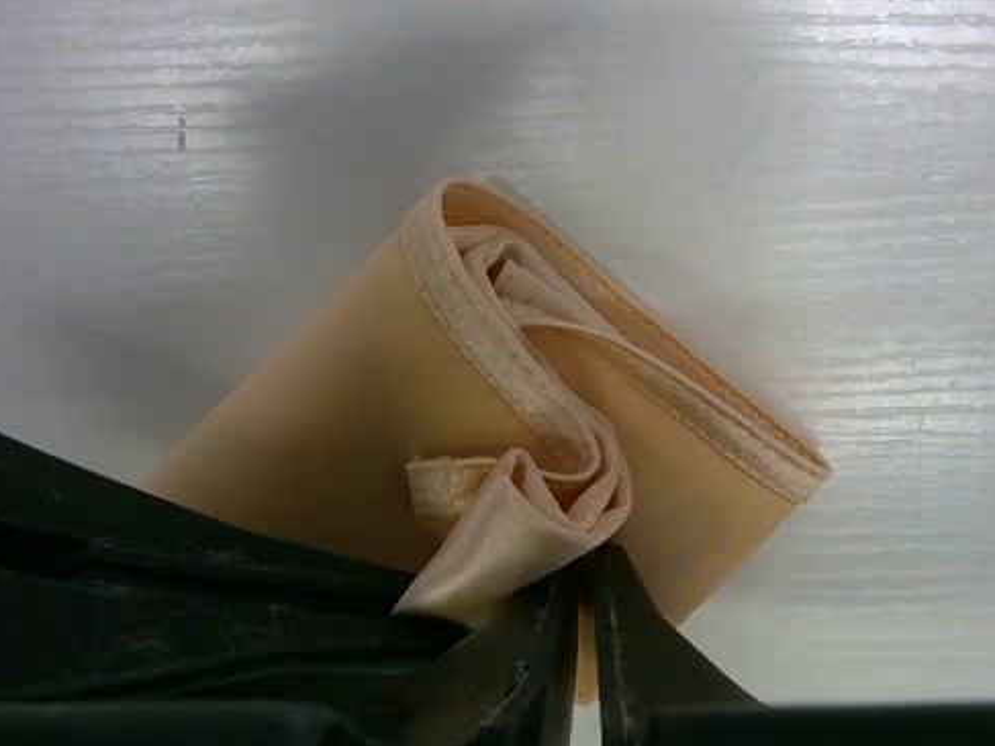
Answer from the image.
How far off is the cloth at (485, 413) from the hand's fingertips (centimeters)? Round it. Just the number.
4
